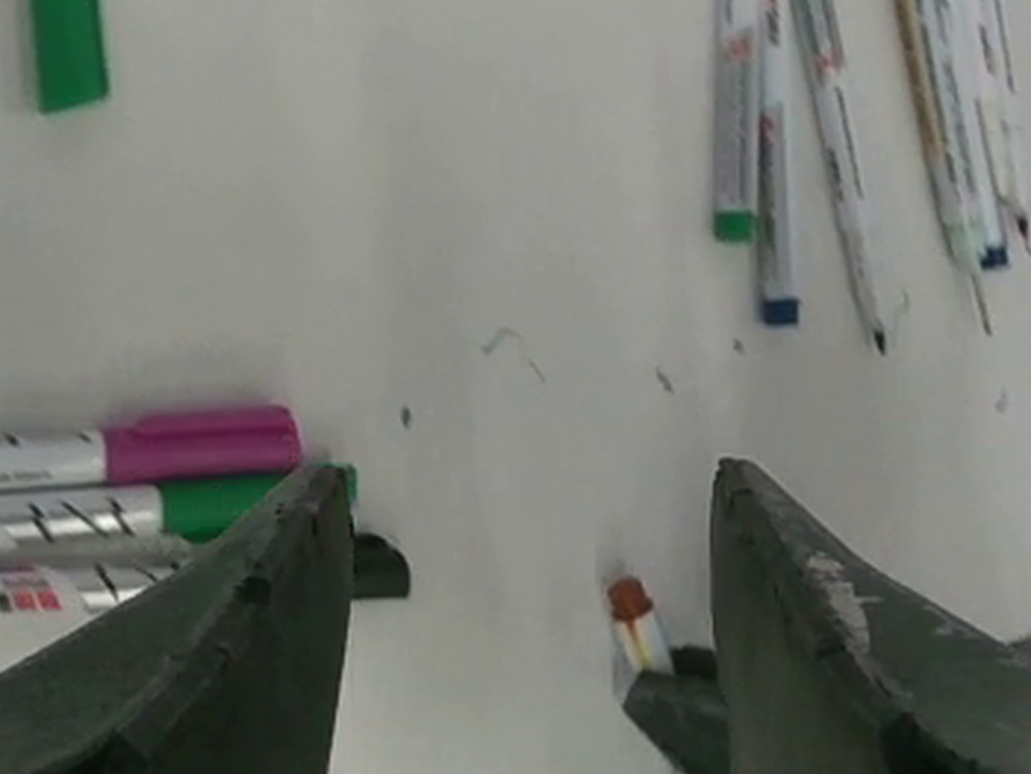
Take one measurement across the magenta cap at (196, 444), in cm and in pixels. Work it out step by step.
Actual size ~ 3.8 cm
Edges: (108, 451), (299, 437)
Size in the image = sqrt((299 - 108)**2 + (451 - 437)**2) = 192 px
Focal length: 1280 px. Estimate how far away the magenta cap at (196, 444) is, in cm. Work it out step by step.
Depth = focal length * actual size / size in the image = 1280 * 3.8 / 192 = 25.3 cm
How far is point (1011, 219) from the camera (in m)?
0.402
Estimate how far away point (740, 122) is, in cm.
33.6
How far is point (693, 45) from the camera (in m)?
0.339
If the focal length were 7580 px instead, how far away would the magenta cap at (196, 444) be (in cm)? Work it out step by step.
Depth = focal length * actual size / size in the image = 7580 * 3.8 / 192 = 150.0 cm
